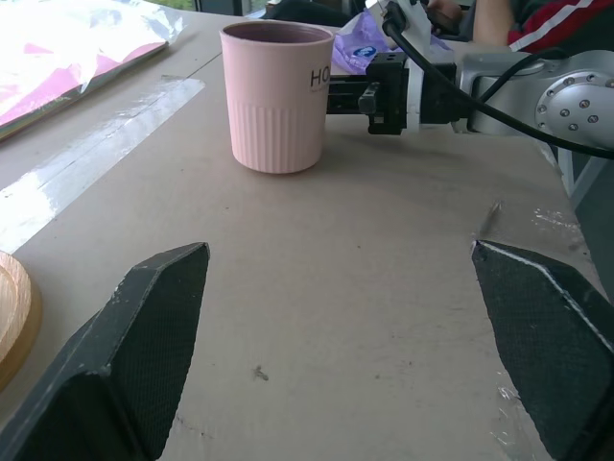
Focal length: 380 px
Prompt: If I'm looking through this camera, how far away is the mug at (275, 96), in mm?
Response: roughly 262 millimeters

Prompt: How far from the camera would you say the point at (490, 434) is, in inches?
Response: roughly 6.6 inches

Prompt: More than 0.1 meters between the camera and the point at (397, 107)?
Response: yes

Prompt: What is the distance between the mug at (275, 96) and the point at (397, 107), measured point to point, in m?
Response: roughly 0.104 meters

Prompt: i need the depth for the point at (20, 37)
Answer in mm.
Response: roughly 439 millimeters

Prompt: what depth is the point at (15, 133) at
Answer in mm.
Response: roughly 338 millimeters

